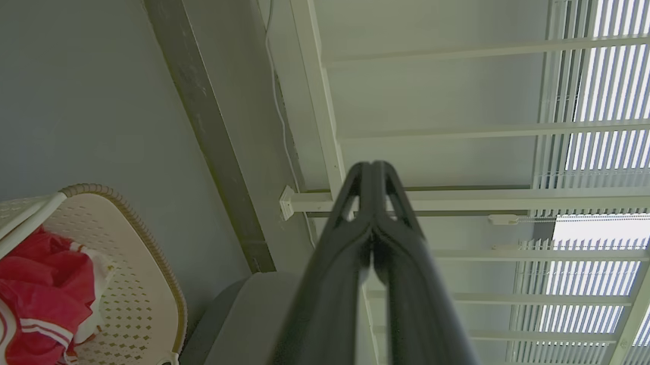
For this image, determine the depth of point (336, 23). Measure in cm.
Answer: 94.3
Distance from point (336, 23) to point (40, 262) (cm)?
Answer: 79.8
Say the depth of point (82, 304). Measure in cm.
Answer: 46.7
